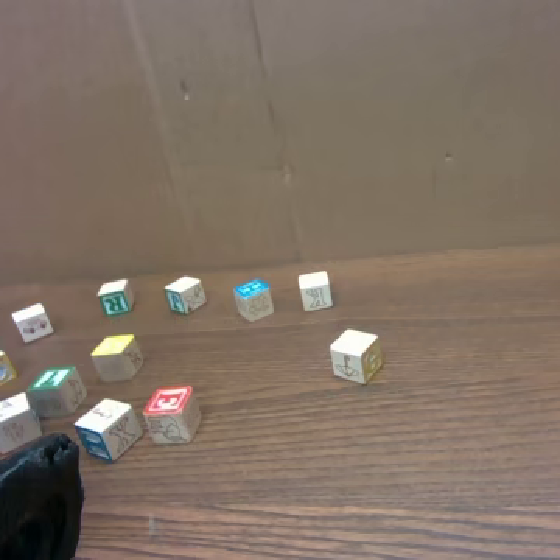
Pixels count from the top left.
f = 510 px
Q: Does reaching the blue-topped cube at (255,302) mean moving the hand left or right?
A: left
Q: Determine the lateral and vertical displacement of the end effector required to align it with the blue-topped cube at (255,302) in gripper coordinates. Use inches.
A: left 3.7 in, down 6.7 in
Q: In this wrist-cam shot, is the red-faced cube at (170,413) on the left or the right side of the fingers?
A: left
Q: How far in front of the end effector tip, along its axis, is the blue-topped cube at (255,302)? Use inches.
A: 15.6 in
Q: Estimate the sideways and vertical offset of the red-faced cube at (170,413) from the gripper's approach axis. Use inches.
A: left 5.0 in, down 6.7 in
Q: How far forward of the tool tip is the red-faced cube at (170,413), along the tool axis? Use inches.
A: 8.6 in
